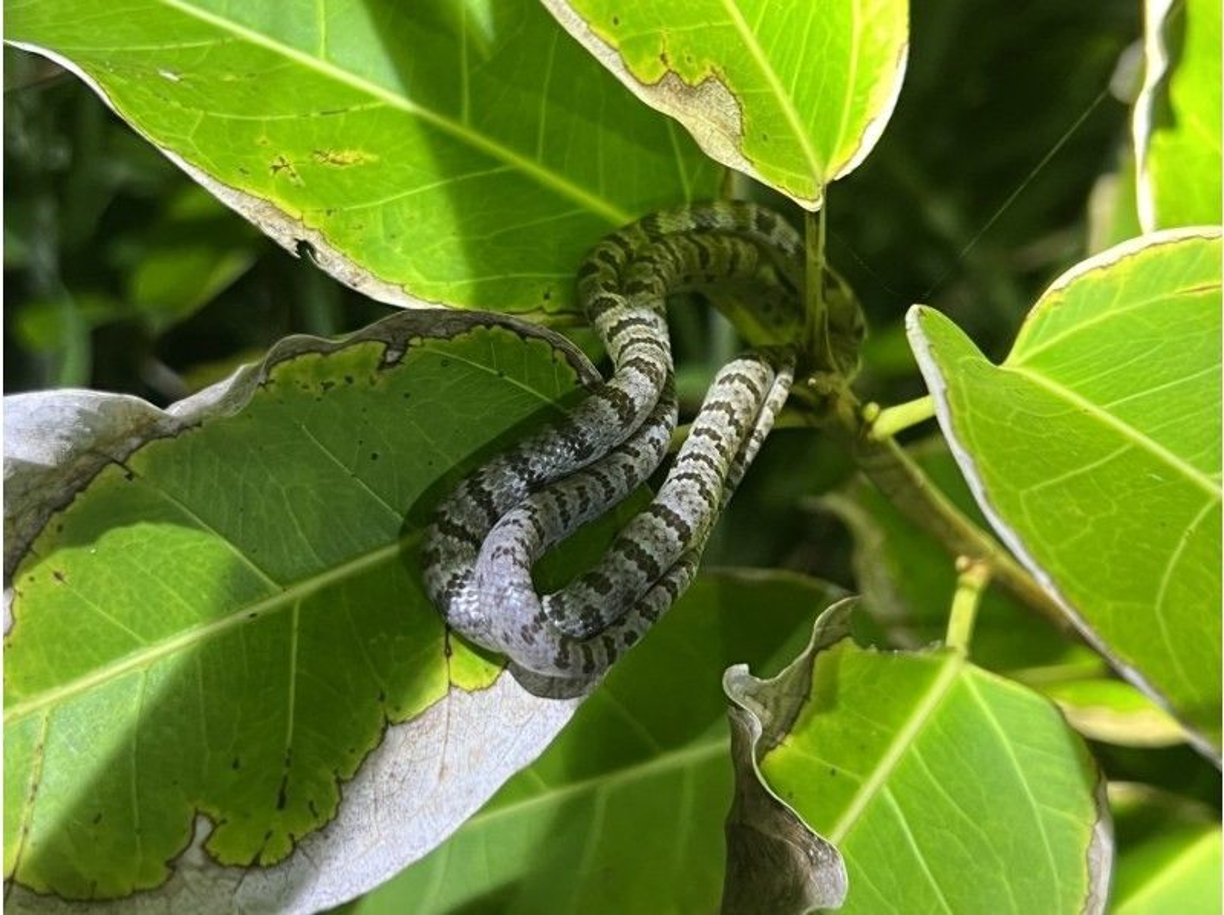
[INFO] the plant stem near x=949, y=522 range from camera: 33.4 centimetres.
[INFO] point x=531, y=516 z distance from camera: 28.9 centimetres.
[INFO] point-to-point distance point x=456, y=132–the plant stem near x=949, y=522: 11.9 centimetres.
[INFO] point x=621, y=476 camera depth: 29.8 centimetres.
[INFO] depth to point x=1048, y=341: 28.2 centimetres.
